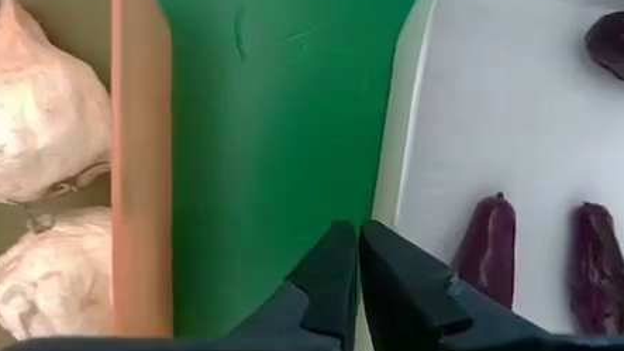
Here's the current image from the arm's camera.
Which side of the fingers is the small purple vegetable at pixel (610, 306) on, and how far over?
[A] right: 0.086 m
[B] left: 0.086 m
A
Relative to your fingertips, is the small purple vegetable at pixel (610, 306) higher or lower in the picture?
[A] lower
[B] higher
A
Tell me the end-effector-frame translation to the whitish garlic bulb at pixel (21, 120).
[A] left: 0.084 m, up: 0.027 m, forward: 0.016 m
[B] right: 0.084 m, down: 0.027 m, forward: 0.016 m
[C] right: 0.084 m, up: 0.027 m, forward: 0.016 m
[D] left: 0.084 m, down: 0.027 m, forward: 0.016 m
A
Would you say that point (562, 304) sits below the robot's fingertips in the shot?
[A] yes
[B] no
A
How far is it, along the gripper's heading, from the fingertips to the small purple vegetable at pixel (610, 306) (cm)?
2.5 cm
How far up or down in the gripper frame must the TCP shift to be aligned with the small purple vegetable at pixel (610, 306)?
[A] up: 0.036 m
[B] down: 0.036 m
B
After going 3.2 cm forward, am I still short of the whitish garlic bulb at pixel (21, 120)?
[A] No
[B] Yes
A
